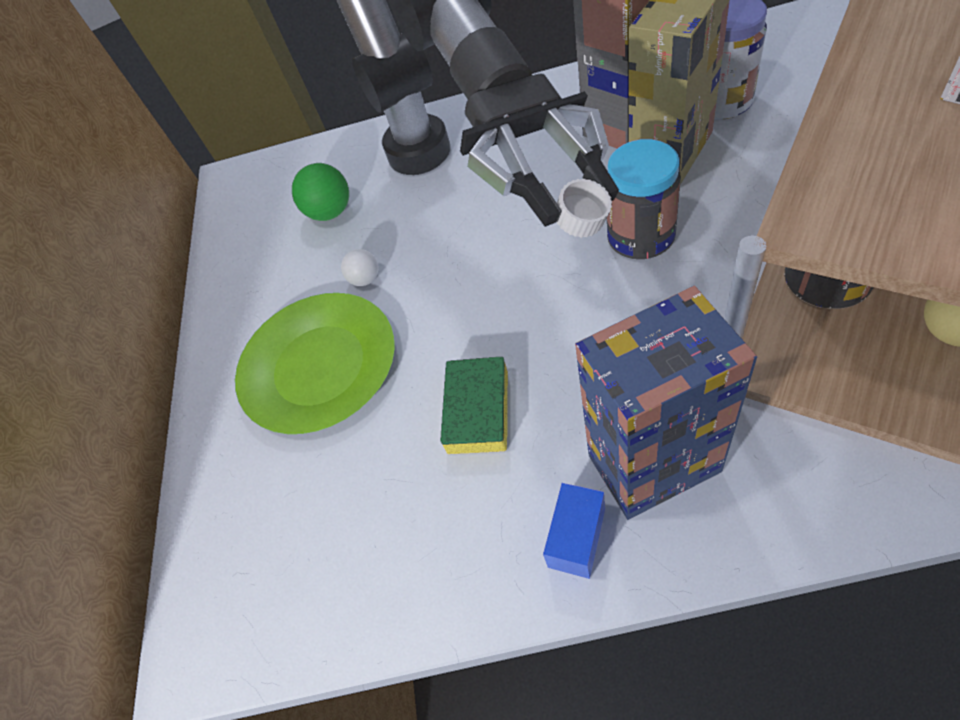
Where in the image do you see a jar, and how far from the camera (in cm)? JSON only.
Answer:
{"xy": [644, 199], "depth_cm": 59.1}

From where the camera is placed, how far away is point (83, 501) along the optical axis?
0.544 metres

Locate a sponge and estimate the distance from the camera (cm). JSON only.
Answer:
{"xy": [475, 406], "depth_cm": 57.5}

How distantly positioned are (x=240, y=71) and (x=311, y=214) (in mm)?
1383

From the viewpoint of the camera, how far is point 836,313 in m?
0.572

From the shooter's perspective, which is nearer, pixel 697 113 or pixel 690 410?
pixel 690 410

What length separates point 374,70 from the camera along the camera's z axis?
0.689m

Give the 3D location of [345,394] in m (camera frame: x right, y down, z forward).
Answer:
(-0.131, 0.034, 0.632)

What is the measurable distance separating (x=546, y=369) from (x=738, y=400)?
0.217 m

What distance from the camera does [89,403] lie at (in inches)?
22.90

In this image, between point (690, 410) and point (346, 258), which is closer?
point (690, 410)

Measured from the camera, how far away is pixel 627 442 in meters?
0.401

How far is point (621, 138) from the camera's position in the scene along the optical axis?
73.9 centimetres

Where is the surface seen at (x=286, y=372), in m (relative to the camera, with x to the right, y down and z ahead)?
(-0.199, 0.013, 0.665)

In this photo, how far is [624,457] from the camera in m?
0.428

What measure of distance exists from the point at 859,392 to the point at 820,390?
2.9 centimetres

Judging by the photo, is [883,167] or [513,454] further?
[513,454]

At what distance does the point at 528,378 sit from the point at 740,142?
0.376m

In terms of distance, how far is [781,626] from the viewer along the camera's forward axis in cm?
128.7
